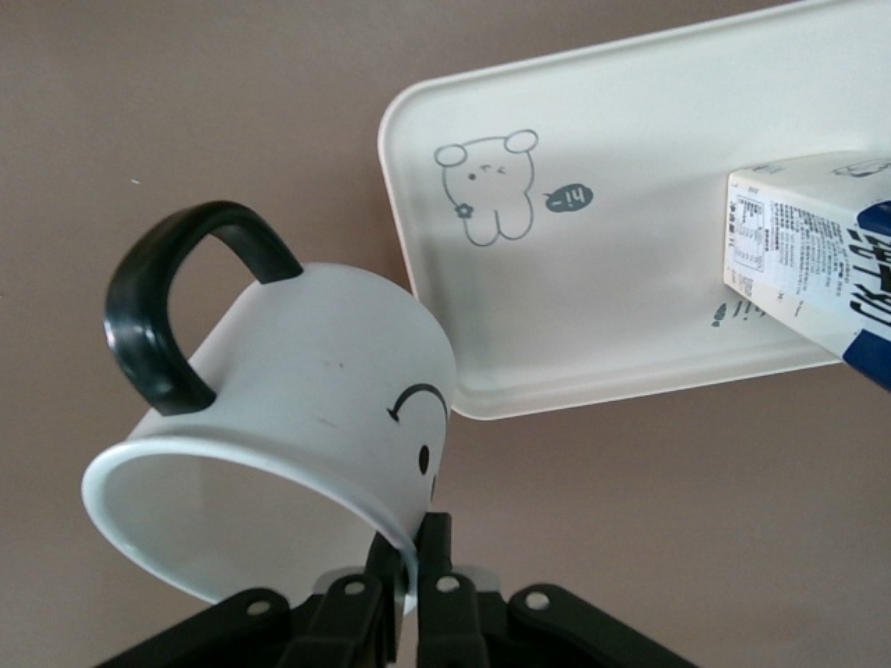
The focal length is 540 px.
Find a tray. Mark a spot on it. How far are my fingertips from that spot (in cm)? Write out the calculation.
Where the fingertips would meet: at (416, 543), depth: about 16.4 cm
Tray: at (558, 181), depth: about 31.7 cm
Ahead = object depth - fingertip depth = 31.7 - 16.4 = 15.3 cm
Right of the fingertips: about 7.5 cm
Down from the fingertips: about -15.6 cm
Straight-line distance = sqrt(ahead^2 + right^2 + down^2) = sqrt(15.3^2 + 7.5^2 + (-15.6)^2) = 23.1 cm
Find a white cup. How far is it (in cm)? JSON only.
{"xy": [255, 480], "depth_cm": 19.3}
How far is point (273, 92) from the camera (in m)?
0.298
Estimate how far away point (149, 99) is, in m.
0.300
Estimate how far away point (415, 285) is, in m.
0.336
